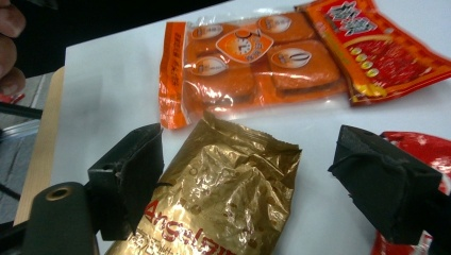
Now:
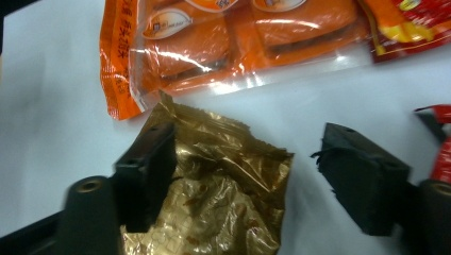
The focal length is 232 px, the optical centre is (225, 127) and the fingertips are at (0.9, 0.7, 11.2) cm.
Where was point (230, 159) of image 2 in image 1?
[258, 155]
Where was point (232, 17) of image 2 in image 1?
[255, 67]
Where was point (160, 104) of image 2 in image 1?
[202, 120]
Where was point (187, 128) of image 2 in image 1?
[224, 136]
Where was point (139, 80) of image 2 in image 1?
[187, 102]
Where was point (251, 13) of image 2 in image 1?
[269, 66]
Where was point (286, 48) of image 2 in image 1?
[293, 92]
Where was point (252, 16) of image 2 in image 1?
[270, 68]
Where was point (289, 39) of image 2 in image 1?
[295, 86]
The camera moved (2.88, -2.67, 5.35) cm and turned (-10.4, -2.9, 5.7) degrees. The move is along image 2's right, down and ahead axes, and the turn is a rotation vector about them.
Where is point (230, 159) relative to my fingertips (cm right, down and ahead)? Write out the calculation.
Same point in image 1: (258, 155)
Lens distortion: small
Without the rotation = (258, 155) rotated by (10.4, 2.9, -5.7) degrees = (270, 109)
Parallax in y = 109 - 159 = -50 px
Pixels from centre = 109 - 127 = -18 px
Depth = (focal length * move down - pixels from centre * move ahead) / parallax = (232 * (-2.67) - (-18) * 5.35) / (-50) = (-619.44 - (-96.3)) / (-50) = -523.14 / (-50) = 10.5 cm
Right of the camera = (x - centre x) * depth / focal length = (230 - 225) * 10.5 / 232 = 0.2 cm
Down from the camera = (y - centre y) * depth / focal length = (159 - 127) * 10.5 / 232 = 1.4 cm
Offset = (right, down, depth) - fingertips = (0.2, 1.4, 10.5) - (0.9, 0.7, 11.2) = (-0.7, 0.7, -0.7) cm
Would closing now pinch that exact spot? yes
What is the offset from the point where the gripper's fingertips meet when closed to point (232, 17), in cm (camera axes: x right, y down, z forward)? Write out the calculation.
Same point in image 1: (255, 67)
Lens distortion: small
Without the rotation = (255, 67) rotated by (10.4, 2.9, -5.7) degrees = (261, 15)
Parallax in x = 261 - 232 = 29 px
Pixels from centre = 261 - 225 = 36 px
Depth = (focal length * move right - pixels from centre * move ahead) / parallax = (232 * 2.88 - 36 * 5.35) / 29 = (668.16 - 192.6) / 29 = 475.56 / 29 = 16.4 cm
Right of the camera = (x - centre x) * depth / focal length = (232 - 225) * 16.4 / 232 = 0.5 cm
Down from the camera = (y - centre y) * depth / focal length = (17 - 127) * 16.4 / 232 = -7.8 cm
Offset = (right, down, depth) - fingertips = (0.5, -7.8, 16.4) - (0.9, 0.7, 11.2) = (-0.4, -8.5, 5.2) cm
Would closing now pinch that exact spot? no
